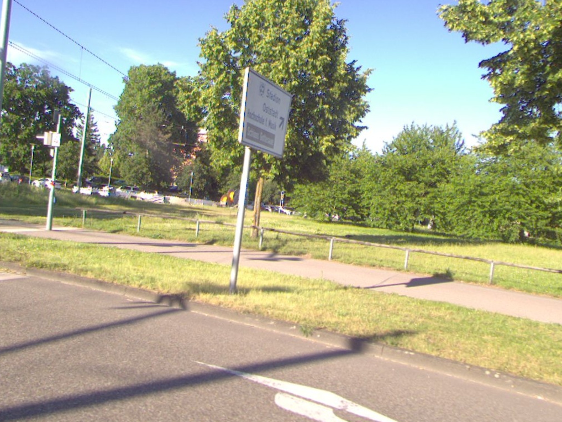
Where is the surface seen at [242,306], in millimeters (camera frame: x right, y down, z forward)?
(-545, 1314, 7751)

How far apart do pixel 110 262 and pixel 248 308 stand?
3.95m

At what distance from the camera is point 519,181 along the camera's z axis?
38.2 meters

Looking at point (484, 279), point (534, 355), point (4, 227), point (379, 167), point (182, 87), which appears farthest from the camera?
point (379, 167)

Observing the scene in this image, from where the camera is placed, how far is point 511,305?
37.7 feet

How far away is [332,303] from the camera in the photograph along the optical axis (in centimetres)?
936

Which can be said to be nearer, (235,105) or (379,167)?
(235,105)

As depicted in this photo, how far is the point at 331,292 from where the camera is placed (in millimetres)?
10466

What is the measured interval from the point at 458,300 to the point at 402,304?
2166mm

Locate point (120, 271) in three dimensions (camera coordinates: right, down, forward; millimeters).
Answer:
(-2728, 989, 9263)

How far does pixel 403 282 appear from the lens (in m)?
13.2

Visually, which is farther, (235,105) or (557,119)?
(235,105)

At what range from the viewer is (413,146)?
46879 millimetres

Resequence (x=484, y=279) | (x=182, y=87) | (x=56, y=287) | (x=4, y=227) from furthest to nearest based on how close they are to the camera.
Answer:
(x=182, y=87) → (x=4, y=227) → (x=484, y=279) → (x=56, y=287)

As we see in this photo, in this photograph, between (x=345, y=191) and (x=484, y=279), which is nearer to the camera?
(x=484, y=279)

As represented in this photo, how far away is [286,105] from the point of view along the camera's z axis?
962 cm

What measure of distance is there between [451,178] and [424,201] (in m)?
4.83

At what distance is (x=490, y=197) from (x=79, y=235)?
98.9ft

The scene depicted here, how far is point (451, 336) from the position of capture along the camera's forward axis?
7986 mm

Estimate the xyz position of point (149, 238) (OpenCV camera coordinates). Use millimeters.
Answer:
(-4383, 883, 18261)

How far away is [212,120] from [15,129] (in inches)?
2488

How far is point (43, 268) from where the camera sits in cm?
907

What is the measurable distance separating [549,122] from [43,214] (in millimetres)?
21592
